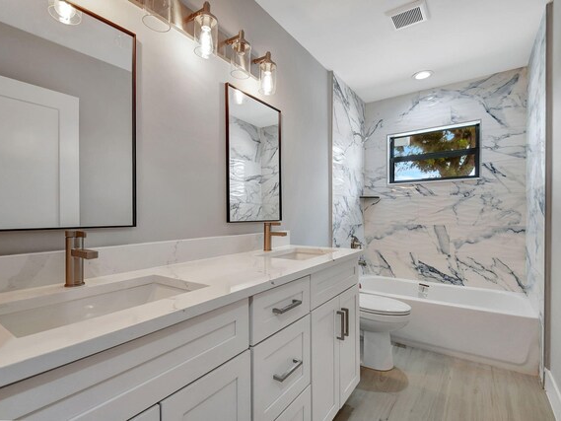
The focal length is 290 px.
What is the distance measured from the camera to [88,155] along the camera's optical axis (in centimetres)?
105

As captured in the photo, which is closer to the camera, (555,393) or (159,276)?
(159,276)

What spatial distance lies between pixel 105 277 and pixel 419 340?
8.00 ft

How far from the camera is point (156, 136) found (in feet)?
4.17

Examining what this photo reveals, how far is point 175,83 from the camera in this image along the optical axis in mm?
1352

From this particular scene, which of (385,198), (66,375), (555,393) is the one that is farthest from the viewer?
(385,198)

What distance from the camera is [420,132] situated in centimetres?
315

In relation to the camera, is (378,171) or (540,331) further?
(378,171)

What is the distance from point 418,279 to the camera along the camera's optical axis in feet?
10.2

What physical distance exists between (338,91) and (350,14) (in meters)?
0.92

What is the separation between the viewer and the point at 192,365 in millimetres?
715

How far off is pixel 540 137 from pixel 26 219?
287 centimetres

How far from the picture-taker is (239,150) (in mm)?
1687

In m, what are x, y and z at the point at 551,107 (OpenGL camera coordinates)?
(1.71, 0.64, -1.77)

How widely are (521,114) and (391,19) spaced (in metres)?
1.65

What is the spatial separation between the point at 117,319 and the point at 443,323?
2491mm

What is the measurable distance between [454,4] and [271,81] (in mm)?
1278

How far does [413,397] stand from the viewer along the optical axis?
178 cm

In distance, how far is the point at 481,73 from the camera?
8.93 ft

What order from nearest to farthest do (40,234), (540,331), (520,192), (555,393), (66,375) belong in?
1. (66,375)
2. (40,234)
3. (555,393)
4. (540,331)
5. (520,192)

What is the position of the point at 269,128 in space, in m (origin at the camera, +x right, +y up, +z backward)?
(-0.07, 0.55, -1.92)

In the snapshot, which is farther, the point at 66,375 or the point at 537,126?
the point at 537,126

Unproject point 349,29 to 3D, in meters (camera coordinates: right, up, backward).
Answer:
(0.50, 1.32, -2.08)
